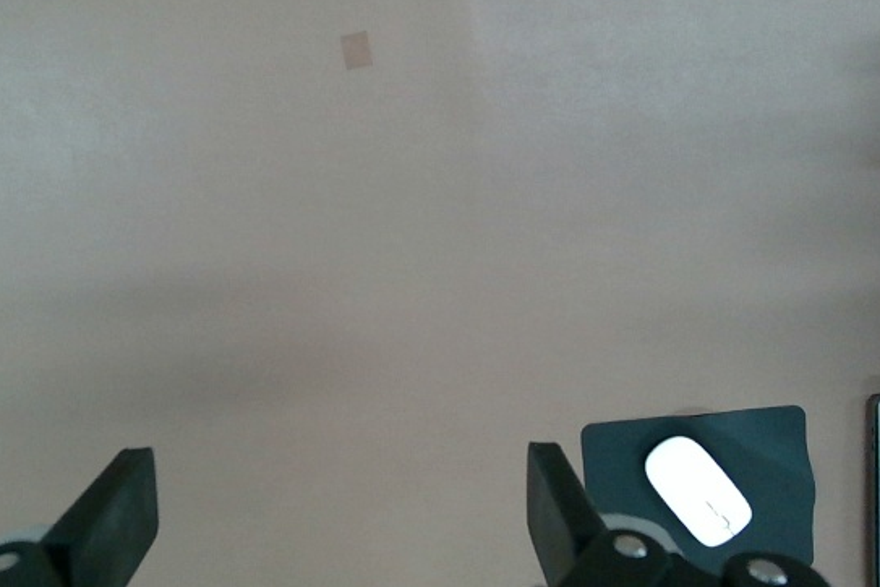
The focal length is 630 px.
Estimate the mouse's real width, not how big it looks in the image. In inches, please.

Approximately 2.3 inches.

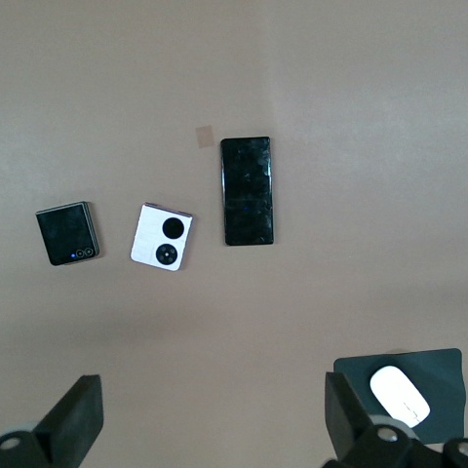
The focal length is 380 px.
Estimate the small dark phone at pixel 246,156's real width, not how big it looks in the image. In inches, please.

Approximately 2.8 inches.

